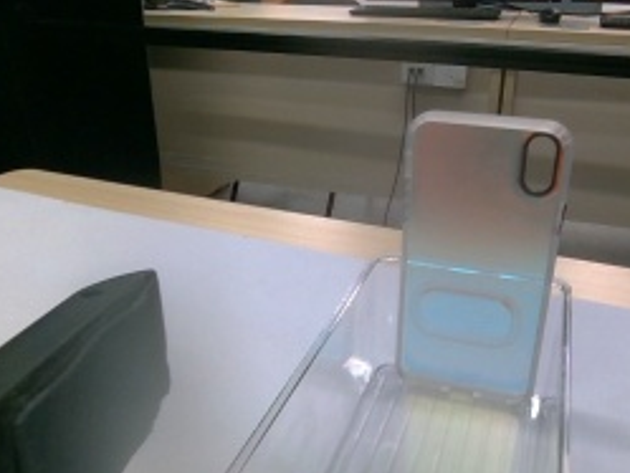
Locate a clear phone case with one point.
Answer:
[487,264]

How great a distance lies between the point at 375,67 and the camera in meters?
1.471

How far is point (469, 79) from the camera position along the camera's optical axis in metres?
1.402

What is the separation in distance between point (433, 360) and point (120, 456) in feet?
0.789

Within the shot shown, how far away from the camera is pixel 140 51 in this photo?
52.47 inches

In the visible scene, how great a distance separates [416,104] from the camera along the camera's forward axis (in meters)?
1.470

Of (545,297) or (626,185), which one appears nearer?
(545,297)

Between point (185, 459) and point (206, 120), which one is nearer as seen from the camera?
point (185, 459)

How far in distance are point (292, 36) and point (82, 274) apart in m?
0.823

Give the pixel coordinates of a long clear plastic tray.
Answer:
[378,454]

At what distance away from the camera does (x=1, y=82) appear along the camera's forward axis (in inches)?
54.00

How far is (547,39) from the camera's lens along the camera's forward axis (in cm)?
123.7

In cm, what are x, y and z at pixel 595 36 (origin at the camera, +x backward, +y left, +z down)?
(-123.7, -66.2, -47.3)

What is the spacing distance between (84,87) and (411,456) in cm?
136.4

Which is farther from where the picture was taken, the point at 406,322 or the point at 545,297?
the point at 406,322

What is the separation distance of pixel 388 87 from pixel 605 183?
634 millimetres

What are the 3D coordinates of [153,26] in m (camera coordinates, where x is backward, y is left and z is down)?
(-1.264, 0.349, -0.459)

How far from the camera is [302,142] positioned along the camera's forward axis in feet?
5.395

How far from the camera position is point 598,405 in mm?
275
